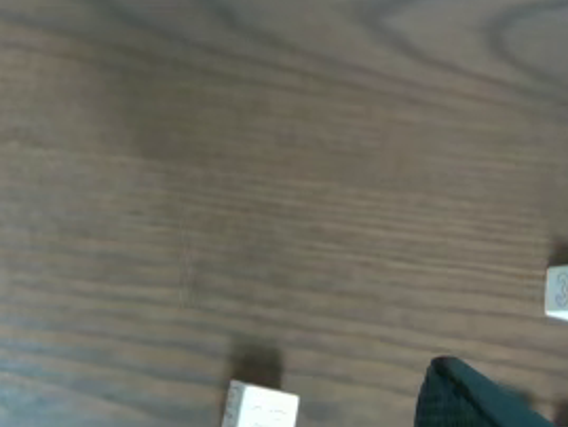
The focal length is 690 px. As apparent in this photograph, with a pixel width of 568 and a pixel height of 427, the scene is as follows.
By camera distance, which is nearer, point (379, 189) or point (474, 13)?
point (379, 189)

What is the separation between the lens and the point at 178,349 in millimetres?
379

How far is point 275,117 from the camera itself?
41.8 cm

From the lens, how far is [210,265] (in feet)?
1.28

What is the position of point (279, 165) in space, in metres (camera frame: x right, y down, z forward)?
(-0.004, -0.029, 0.415)

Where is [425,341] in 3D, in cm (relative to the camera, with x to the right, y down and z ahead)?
(8.1, 7.4, 43.1)

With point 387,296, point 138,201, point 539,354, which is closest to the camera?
point 138,201

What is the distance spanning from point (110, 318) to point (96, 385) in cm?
3.6

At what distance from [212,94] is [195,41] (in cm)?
3.5

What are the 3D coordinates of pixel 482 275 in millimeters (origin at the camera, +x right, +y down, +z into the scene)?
(120, 37, 451)

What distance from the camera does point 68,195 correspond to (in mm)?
369

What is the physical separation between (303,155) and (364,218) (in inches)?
2.10

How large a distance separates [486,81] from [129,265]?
26.7 centimetres

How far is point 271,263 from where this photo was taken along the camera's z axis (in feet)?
1.33

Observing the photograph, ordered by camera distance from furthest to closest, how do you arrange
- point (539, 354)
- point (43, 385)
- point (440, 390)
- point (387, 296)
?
point (539, 354)
point (387, 296)
point (43, 385)
point (440, 390)

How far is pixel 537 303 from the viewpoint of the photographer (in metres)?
0.46

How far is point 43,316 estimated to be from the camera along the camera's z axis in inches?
14.02

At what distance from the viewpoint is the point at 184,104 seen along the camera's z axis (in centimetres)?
39.9

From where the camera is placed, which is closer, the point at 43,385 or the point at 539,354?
the point at 43,385

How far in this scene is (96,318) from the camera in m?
0.37

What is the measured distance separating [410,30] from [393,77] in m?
0.04
